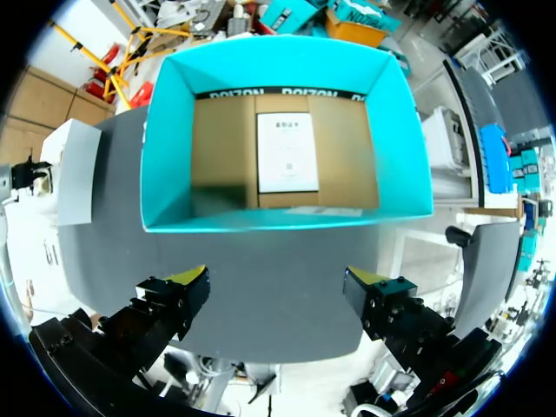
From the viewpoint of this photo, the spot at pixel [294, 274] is 35 cm away.
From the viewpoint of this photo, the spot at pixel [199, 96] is 33 cm away.
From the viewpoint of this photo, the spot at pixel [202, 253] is 35 cm away.
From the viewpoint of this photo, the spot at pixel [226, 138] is 34 cm away.
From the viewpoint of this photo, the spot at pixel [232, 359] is 35 cm away.
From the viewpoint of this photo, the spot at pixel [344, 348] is 35 cm away.
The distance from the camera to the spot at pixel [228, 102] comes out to 34 cm.
